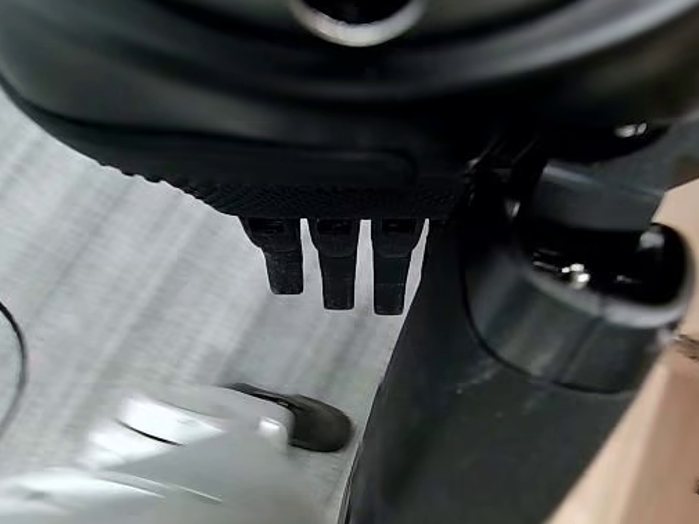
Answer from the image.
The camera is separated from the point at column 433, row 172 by 61 millimeters.
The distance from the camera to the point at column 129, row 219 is 580 millimeters.
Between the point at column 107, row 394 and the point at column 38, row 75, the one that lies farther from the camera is the point at column 107, row 394.
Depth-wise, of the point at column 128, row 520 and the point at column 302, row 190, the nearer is the point at column 302, row 190.
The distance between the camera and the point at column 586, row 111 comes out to 50 millimeters.
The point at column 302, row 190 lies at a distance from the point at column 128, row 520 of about 163 millimeters.
